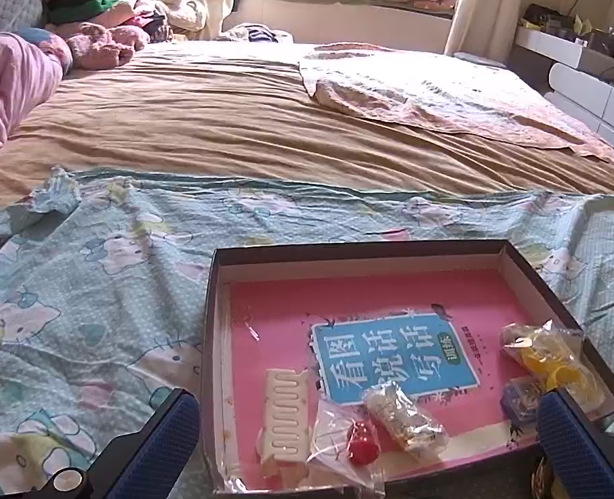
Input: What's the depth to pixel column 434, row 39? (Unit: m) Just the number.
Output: 2.54
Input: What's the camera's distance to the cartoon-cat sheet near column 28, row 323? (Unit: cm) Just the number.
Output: 33
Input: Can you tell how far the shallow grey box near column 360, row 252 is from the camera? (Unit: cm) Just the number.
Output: 39
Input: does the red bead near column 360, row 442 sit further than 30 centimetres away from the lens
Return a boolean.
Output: false
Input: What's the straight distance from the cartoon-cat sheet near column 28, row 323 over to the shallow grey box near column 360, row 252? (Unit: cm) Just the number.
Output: 33
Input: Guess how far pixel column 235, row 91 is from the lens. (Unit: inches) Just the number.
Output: 37
